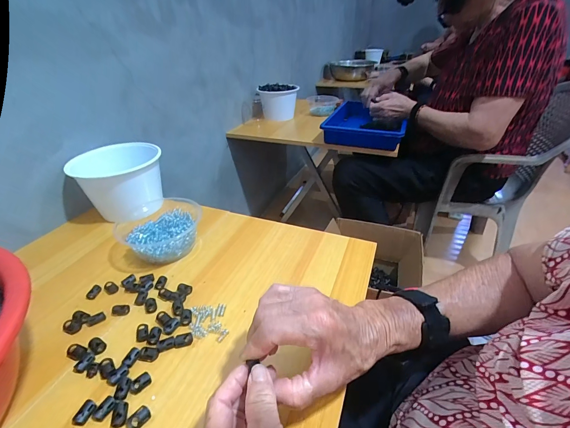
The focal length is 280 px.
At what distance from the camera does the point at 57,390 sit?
307 mm

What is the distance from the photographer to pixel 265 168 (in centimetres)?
149.7

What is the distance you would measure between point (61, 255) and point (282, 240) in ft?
1.270

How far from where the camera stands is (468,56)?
2.539 feet

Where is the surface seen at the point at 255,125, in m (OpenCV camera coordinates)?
(-0.110, -0.332, 1.068)

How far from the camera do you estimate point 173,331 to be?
359 millimetres

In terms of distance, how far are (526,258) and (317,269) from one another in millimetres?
254

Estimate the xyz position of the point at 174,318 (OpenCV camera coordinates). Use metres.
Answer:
(-0.145, 0.136, 0.371)

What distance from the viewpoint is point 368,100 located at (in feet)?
3.376

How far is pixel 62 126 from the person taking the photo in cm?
54.4

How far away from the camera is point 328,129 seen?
2.879 ft

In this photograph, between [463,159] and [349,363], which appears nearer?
[349,363]

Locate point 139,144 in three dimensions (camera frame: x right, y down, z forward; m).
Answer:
(-0.313, -0.149, 0.609)

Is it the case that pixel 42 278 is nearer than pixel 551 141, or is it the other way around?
pixel 42 278

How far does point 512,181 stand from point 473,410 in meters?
0.941

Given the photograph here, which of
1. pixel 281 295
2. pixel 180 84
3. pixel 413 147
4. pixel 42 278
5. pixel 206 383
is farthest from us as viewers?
pixel 413 147

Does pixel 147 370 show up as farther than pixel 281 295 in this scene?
Yes

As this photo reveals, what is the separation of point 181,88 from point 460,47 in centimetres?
83.4

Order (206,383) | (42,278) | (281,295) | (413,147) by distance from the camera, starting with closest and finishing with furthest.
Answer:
(281,295), (206,383), (42,278), (413,147)

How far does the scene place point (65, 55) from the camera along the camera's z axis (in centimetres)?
52.5

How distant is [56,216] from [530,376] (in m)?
0.721

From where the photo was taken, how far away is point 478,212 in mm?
933

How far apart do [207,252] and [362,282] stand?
0.854 feet
